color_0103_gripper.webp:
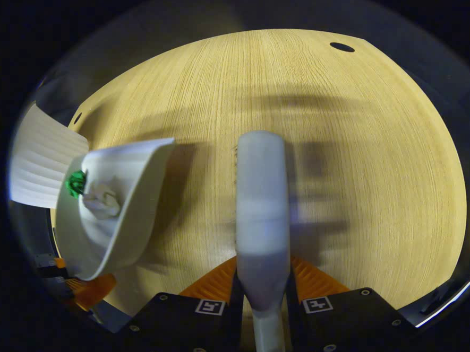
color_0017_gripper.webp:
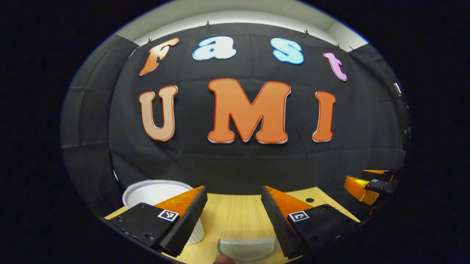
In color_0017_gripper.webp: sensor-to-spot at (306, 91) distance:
11 inches
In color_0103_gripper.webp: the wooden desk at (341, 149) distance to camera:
6 inches
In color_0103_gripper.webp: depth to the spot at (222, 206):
6 inches
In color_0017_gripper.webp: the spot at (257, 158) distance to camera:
13 inches
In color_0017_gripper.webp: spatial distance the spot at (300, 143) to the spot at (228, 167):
9 inches
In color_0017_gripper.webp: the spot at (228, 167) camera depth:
13 inches
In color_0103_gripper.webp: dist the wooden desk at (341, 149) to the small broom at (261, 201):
4 inches
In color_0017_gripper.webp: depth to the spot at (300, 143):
13 inches
